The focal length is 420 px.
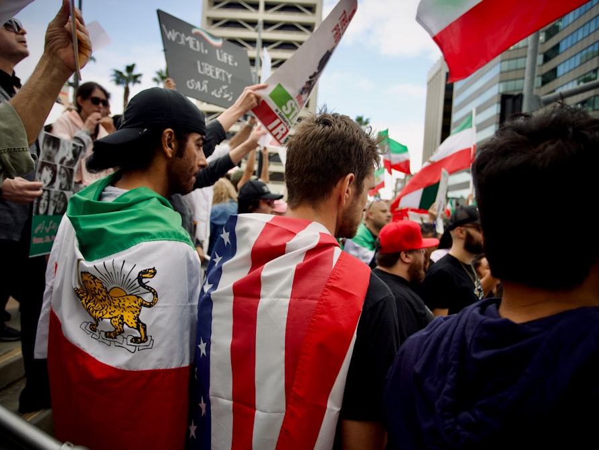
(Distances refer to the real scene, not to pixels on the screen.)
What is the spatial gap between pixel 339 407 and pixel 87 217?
1.19 m

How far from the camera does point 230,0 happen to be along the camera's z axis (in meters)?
61.9

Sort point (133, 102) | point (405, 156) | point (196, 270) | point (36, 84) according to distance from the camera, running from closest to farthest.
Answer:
point (36, 84), point (196, 270), point (133, 102), point (405, 156)

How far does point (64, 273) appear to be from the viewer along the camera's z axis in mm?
1753

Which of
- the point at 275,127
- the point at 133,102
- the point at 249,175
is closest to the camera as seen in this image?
the point at 133,102

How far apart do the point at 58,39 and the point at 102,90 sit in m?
2.45

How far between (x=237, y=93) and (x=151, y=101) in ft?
8.28

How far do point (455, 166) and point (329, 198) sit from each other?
17.8ft

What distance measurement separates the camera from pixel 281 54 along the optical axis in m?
63.1

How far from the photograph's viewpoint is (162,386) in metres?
1.51

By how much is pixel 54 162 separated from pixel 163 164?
123 centimetres

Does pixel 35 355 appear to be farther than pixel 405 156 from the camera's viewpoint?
No

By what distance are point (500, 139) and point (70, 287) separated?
1641 mm

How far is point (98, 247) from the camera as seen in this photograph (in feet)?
5.29

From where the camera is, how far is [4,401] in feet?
9.81

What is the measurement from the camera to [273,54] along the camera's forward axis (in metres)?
63.4

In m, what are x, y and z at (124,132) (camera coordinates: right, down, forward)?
(-0.81, -0.43, 1.94)

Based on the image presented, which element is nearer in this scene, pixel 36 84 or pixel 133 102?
pixel 36 84

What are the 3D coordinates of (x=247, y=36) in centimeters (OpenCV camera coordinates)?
(-775, -2815, 6292)

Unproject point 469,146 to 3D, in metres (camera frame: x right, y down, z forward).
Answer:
(2.68, -1.25, 6.71)

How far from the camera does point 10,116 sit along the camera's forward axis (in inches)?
51.3

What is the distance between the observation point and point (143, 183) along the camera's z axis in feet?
6.52

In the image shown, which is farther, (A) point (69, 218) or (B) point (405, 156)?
(B) point (405, 156)
